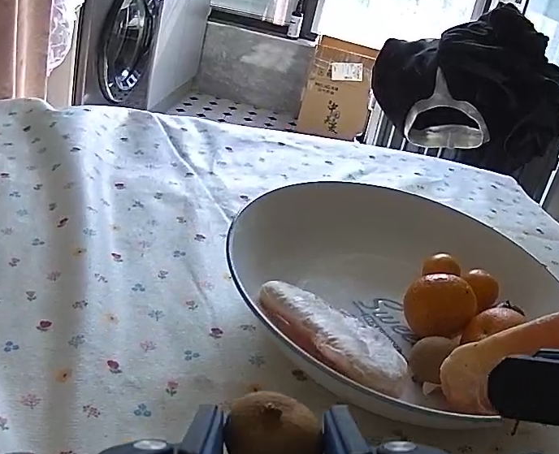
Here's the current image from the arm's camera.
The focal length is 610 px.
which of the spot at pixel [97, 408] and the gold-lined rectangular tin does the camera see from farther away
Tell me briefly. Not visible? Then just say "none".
none
Which would the camera see as farther away: the spot at pixel [95, 353] or the spot at pixel [270, 79]? Tell me briefly.
The spot at pixel [270, 79] is more distant.
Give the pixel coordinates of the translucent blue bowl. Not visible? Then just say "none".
none
Is a white bowl visible? Yes or no?
yes
Where in the image do you see a brown kiwi, and how far from the camera (in cm)? Not visible? Then just say "none".
[274, 439], 13 cm
Camera distance of the spot at pixel [499, 147]? Use cm. Roughly is fine. Tell me briefly.
Estimated at 116 cm.
